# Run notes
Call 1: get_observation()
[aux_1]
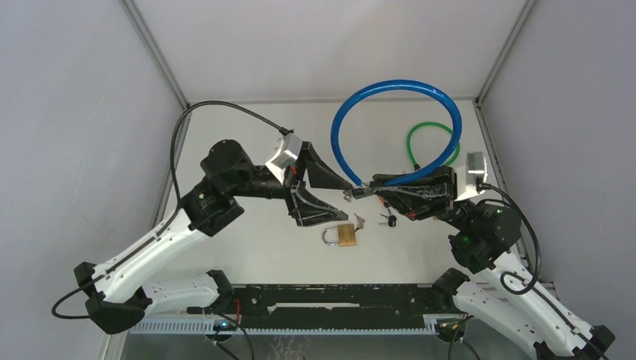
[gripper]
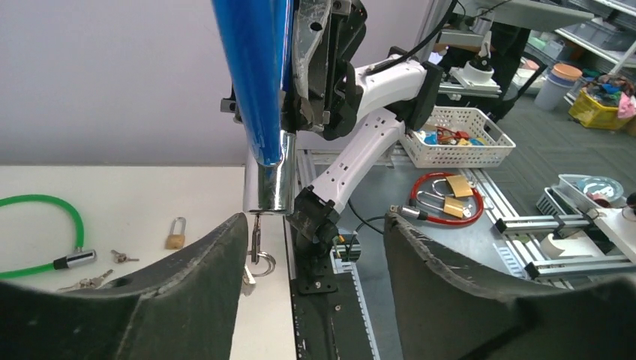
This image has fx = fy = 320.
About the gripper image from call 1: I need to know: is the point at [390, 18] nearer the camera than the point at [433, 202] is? yes
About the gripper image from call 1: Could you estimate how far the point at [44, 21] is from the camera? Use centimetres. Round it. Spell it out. fifty-seven centimetres
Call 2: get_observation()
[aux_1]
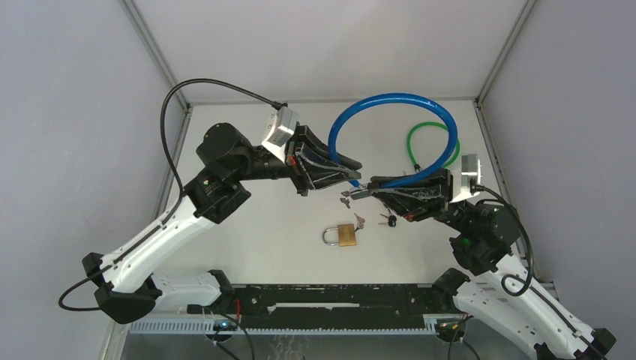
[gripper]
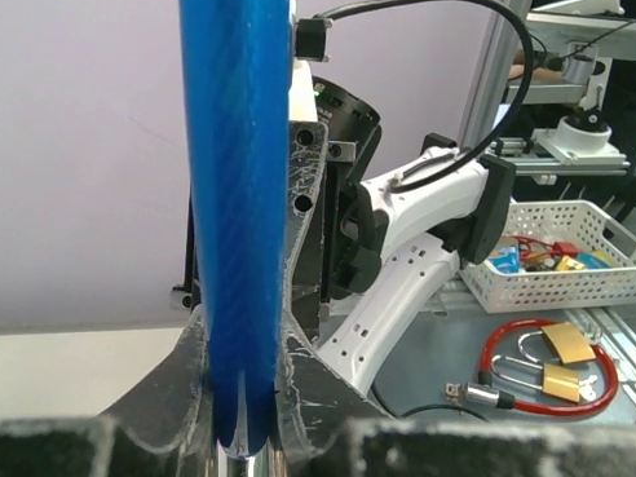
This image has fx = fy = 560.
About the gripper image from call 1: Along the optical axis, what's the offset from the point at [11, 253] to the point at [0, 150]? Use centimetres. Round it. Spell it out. seventeen centimetres
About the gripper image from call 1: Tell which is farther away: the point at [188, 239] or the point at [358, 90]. the point at [188, 239]
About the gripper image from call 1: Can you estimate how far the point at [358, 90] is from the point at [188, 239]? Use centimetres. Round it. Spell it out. forty-five centimetres
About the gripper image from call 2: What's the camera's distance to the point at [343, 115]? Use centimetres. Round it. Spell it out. thirty-three centimetres
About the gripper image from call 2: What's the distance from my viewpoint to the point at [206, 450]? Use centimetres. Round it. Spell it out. eight centimetres
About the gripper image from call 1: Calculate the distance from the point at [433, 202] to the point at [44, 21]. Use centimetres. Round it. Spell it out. eighty-seven centimetres
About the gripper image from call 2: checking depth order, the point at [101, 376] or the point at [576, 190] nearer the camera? the point at [101, 376]
